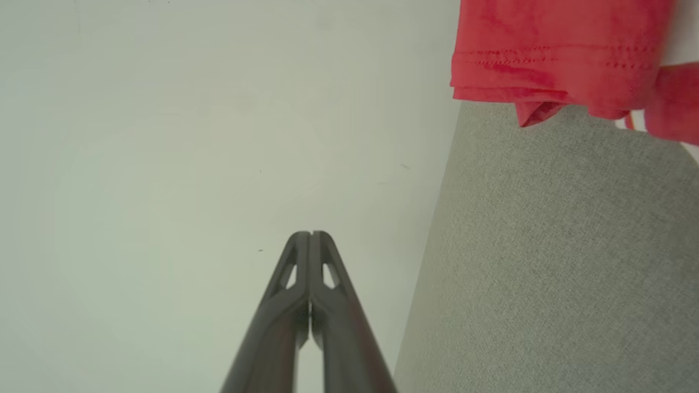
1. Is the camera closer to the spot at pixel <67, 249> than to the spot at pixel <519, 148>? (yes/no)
No.
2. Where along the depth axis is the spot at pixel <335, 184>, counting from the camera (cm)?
58.2 cm.
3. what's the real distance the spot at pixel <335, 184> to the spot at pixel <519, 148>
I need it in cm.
34.4 cm.
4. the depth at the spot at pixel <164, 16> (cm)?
45.5 cm.
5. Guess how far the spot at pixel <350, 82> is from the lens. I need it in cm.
51.5 cm.
